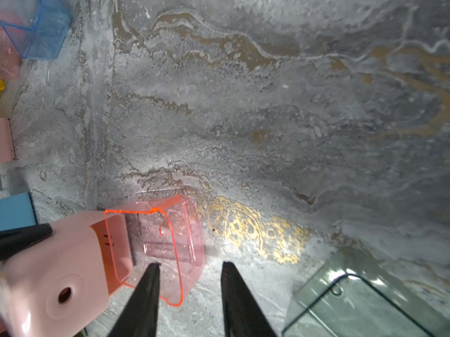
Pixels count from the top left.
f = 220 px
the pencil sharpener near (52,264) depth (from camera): 5.0 inches
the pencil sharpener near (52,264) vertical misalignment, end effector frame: 1.0 inches down
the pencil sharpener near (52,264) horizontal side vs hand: Left
